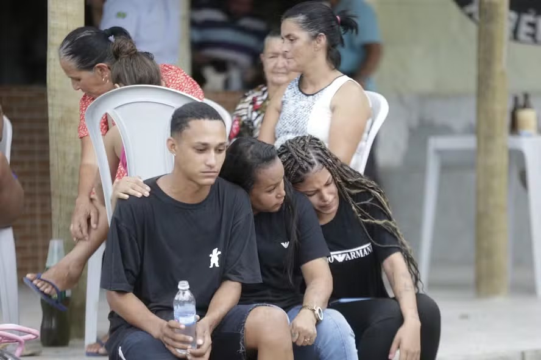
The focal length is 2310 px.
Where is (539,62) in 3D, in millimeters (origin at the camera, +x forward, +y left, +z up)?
(16453, -1915, 835)

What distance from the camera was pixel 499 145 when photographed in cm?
1363

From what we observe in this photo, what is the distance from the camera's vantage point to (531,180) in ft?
46.2

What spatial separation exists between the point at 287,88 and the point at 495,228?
9.51ft

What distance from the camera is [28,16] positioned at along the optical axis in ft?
75.0

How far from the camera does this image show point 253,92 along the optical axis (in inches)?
492

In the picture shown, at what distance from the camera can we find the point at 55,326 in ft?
35.5

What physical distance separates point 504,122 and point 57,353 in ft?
13.1

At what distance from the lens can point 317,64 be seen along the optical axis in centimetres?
1074

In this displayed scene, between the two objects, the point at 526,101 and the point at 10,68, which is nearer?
the point at 526,101

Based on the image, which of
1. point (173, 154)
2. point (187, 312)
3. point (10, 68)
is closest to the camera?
point (187, 312)

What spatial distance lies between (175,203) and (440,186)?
843 centimetres

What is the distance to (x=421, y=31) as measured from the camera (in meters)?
16.3

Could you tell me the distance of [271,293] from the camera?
9039mm

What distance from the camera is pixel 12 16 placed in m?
23.0

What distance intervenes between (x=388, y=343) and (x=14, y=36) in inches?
573

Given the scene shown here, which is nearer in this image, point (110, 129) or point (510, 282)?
point (110, 129)

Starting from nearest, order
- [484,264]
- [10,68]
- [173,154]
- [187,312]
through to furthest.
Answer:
[187,312]
[173,154]
[484,264]
[10,68]

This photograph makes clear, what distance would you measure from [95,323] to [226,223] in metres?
2.07

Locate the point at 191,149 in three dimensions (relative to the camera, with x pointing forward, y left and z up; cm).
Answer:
(830, 28, 11)

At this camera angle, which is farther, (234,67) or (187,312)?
(234,67)

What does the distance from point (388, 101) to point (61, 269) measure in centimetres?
668

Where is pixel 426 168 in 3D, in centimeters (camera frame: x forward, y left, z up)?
(1642, -111, 8)
